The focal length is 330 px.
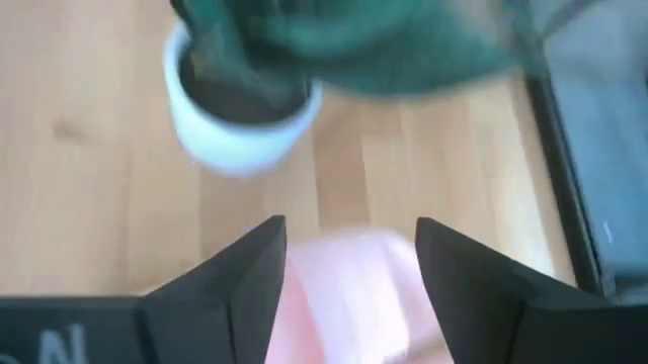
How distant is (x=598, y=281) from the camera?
0.35 meters

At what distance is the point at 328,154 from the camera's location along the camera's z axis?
296 mm

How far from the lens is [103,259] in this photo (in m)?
0.22

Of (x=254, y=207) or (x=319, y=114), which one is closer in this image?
(x=254, y=207)

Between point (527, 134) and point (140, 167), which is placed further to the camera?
point (527, 134)

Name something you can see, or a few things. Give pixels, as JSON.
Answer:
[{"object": "pink slide", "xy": [349, 288]}]

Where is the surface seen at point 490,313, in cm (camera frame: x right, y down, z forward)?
(3.5, 2.7, 6.8)

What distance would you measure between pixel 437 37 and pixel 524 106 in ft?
1.08

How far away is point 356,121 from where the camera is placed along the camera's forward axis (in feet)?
1.03

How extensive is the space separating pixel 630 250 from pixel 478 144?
8.83 inches

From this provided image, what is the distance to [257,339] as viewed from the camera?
76 mm

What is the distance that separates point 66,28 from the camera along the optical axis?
0.25 m

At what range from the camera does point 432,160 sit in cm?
33.2

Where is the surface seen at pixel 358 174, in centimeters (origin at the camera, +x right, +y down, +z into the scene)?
(3.2, -0.7, 30.1)

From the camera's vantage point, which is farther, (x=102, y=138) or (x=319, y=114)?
(x=319, y=114)

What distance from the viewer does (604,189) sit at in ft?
1.30

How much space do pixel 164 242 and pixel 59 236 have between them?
0.212ft

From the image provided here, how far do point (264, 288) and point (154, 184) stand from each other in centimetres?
19.9
